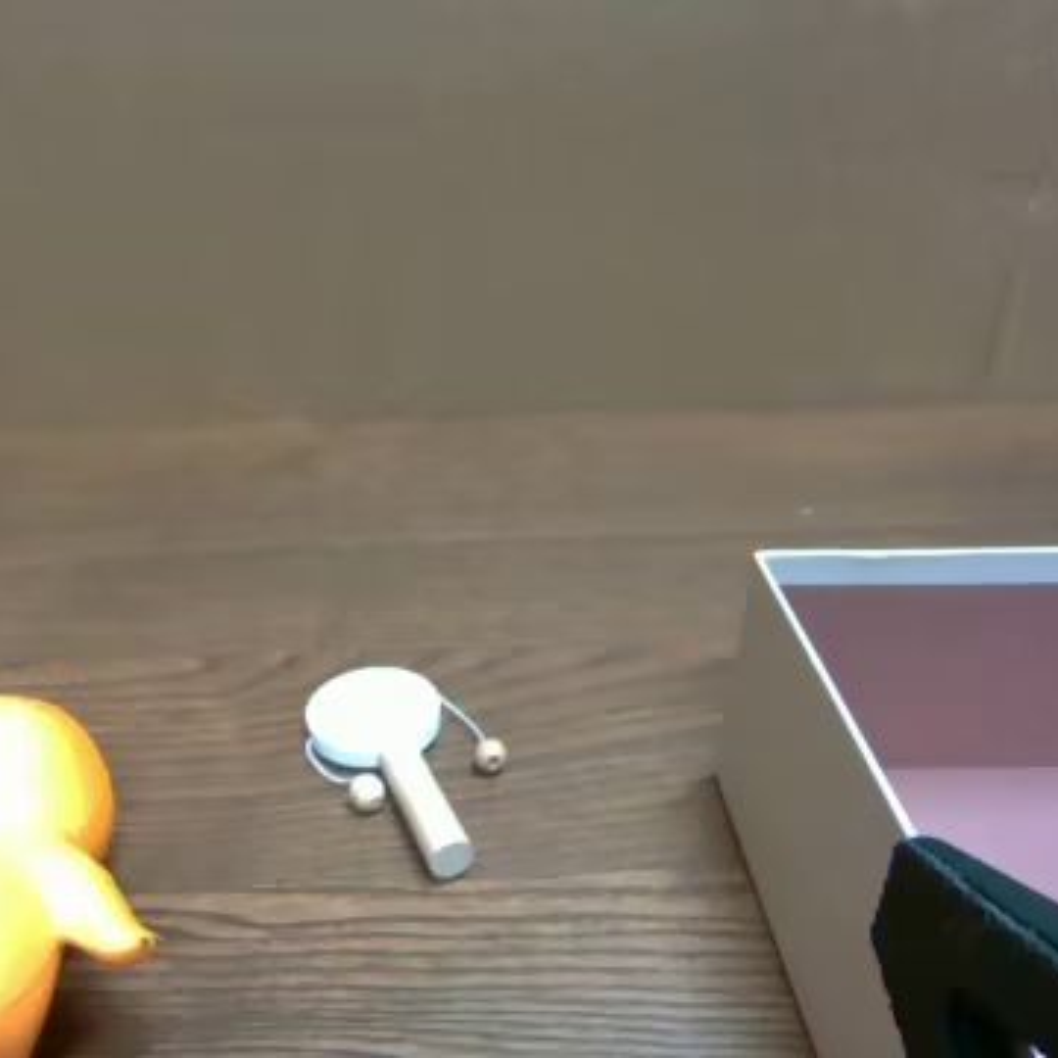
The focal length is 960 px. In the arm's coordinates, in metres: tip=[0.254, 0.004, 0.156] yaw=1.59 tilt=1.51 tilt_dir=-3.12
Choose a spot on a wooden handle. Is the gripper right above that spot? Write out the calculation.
Wooden handle: at (433, 824)
Where the gripper would land: below the image
Offset right in the image ≈ 0.002 m
Offset up in the image ≈ 0.149 m
Image right, in the arm's axes = (cos(yaw), sin(yaw)) = (cos(1.59), sin(1.59)) = (-0.019, 1.000)
Image up, in the arm's axes = (-sin(yaw), cos(yaw)) = (-1.000, -0.019)
Move = offset right × image right + offset up × image up = 0.002 × (-0.019, 1.000) + 0.149 × (-1.000, -0.019) = (-0.149, -0.001) m
Goal = tip + move = (0.254, 0.004) + (-0.149, -0.001) = (0.105, 0.003) m
Distance to move = √((-0.149)² + (-0.001)²) = 0.149 m
Lined up (within 0.02 m)? 0.149 ≥ 0.02, so no
